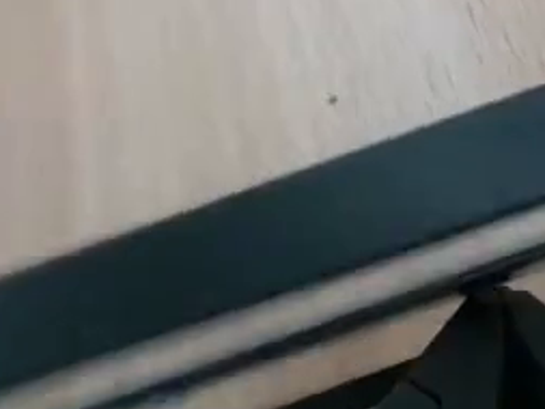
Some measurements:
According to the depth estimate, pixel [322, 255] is seven centimetres from the camera.
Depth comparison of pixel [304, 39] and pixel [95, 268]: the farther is pixel [304, 39].
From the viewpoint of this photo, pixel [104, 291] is seven centimetres away.
